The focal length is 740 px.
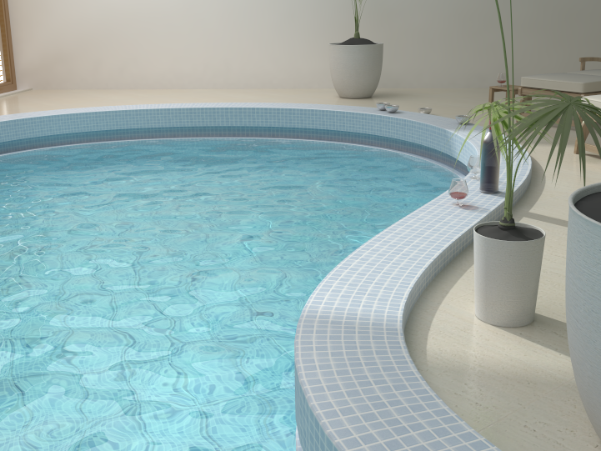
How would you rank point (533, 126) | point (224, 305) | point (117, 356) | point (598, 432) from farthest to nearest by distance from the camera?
point (224, 305), point (117, 356), point (533, 126), point (598, 432)

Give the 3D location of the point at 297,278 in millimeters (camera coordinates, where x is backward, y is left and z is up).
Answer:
(-3847, 14, -275)

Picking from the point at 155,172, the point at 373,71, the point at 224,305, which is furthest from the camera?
the point at 373,71

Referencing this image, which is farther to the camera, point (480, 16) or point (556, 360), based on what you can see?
point (480, 16)

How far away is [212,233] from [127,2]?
250 inches

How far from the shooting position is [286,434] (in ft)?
8.14

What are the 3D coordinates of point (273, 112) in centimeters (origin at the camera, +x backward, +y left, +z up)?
(-767, 28, 118)

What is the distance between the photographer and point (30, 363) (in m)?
2.97

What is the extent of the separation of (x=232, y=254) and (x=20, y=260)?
120 cm

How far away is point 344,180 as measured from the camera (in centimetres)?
593

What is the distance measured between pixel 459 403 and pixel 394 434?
37 cm

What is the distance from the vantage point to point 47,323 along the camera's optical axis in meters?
3.34

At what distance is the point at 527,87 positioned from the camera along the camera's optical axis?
6868 mm

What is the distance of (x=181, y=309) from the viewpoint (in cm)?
348

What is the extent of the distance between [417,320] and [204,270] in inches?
62.1

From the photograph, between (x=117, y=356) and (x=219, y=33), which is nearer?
(x=117, y=356)

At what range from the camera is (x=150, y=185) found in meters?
5.84

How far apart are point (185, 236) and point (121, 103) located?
4659 millimetres

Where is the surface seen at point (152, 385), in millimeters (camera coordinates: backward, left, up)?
(-2799, 558, -600)

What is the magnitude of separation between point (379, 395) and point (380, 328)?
0.43 m

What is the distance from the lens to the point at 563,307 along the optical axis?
111 inches

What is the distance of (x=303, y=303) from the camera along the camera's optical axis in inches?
139

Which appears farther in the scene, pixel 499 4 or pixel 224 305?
pixel 499 4
